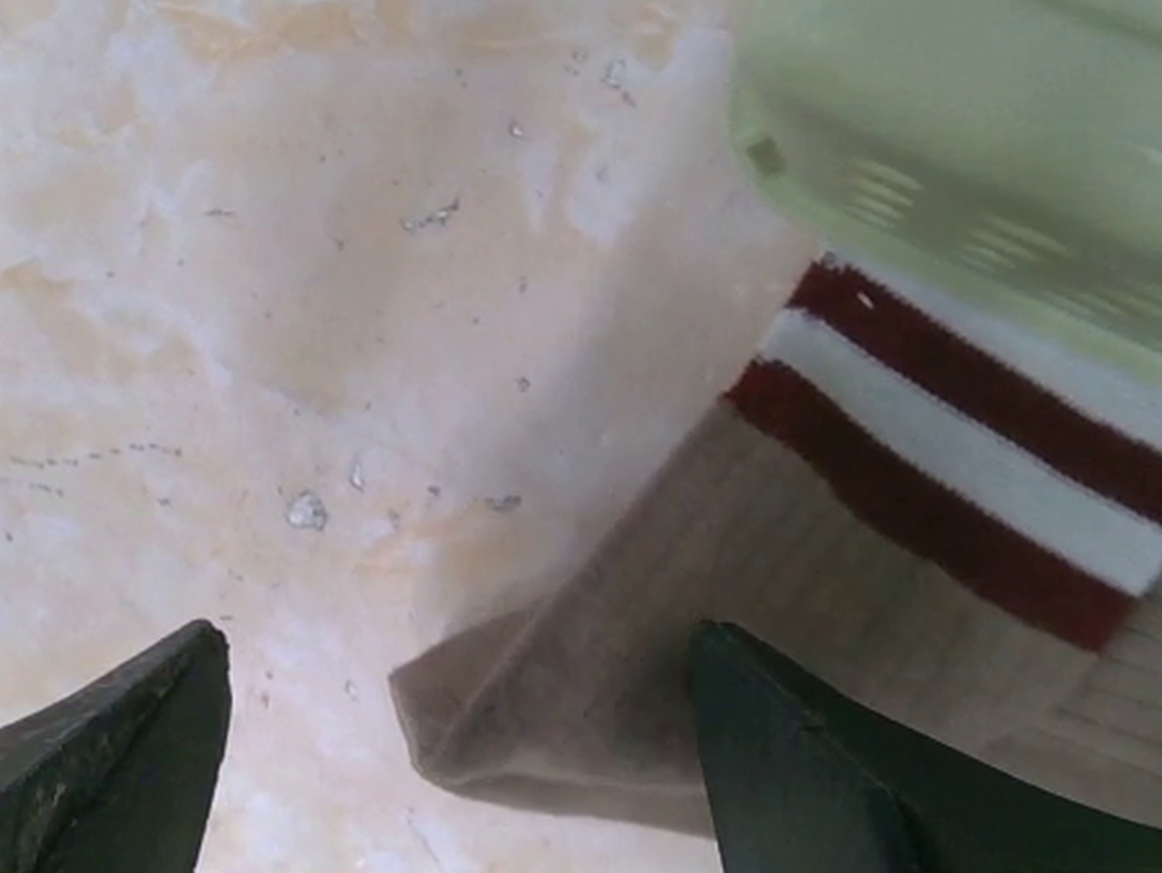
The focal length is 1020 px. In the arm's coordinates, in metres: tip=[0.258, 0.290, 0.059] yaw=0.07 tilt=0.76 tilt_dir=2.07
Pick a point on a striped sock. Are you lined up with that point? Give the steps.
Striped sock: pixel (827, 574)
Where the gripper would land if it went straight down: (555, 569)
Offset right in the image ≈ 0.050 m
Offset up in the image ≈ 0.008 m
Image right, in the arm's axes = (cos(yaw), sin(yaw)) = (cos(0.07), sin(0.07)) = (0.998, 0.070)
Image up, in the arm's axes = (-sin(yaw), cos(yaw)) = (-0.070, 0.998)
Move = offset right * image right + offset up * image up = 0.050 * (0.998, 0.070) + 0.008 * (-0.070, 0.998) = (0.049, 0.011) m
Target = tip + move = (0.258, 0.290) + (0.049, 0.011) = (0.307, 0.301) m
Length of the move = sqrt(0.049^2 + 0.011^2) = 0.050 m
Lined up (within 0.02 m)? 0.050 >= 0.02, so no
